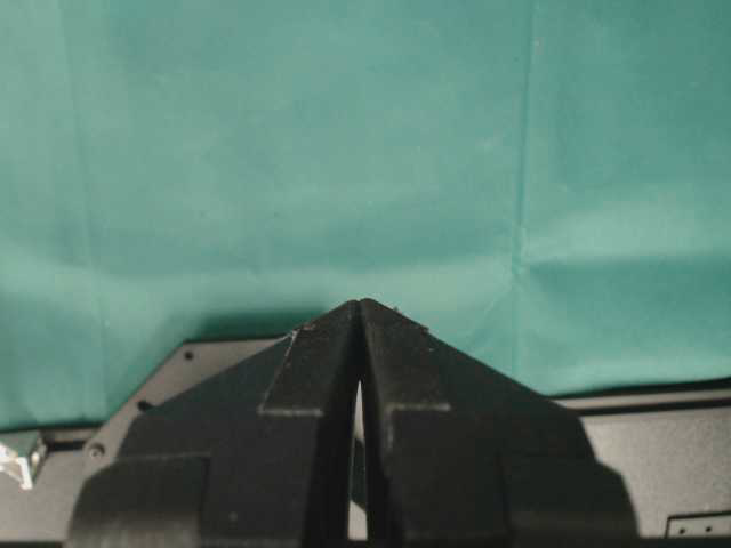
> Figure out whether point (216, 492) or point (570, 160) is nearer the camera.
Point (216, 492).
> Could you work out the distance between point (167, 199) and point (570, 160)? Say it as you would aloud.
Nineteen centimetres.
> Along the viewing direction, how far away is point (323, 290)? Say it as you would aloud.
Thirty-six centimetres.
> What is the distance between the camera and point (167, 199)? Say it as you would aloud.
Thirty-three centimetres.
